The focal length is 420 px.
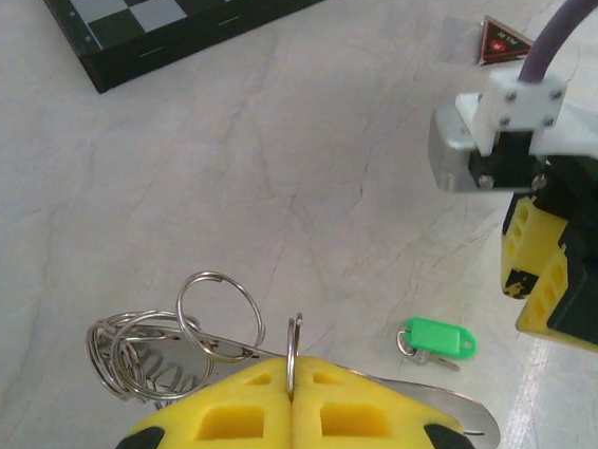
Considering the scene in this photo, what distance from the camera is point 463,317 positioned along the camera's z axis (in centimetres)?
28.7

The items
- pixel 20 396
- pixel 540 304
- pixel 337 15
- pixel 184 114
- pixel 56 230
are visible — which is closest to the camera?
pixel 540 304

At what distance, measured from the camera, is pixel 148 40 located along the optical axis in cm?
36.1

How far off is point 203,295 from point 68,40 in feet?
0.889

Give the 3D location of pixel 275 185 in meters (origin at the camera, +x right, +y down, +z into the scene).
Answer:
(-0.019, -0.031, 0.333)

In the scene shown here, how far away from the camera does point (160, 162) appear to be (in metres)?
0.341

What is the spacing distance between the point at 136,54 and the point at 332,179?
0.684ft

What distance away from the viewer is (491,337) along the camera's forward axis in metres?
0.281

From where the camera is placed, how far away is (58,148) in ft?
1.128

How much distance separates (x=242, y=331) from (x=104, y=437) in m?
0.103

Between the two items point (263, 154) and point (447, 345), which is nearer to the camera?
point (447, 345)

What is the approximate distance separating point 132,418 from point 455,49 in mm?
426

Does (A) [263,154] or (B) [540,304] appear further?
(A) [263,154]

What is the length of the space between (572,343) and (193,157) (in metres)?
0.284

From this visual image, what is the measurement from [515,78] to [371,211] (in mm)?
191

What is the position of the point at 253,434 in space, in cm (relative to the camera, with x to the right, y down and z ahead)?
(-0.8, 3.7, 7.2)

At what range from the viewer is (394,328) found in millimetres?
282

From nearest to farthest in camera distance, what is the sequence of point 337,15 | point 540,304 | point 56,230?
point 540,304, point 56,230, point 337,15

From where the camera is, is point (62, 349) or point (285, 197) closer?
point (62, 349)

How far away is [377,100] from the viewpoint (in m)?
0.379

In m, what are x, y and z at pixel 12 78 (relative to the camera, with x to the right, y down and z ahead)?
(-0.271, -0.138, 0.380)

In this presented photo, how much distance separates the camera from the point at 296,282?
0.295 meters

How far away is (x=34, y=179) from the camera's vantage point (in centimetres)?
32.9
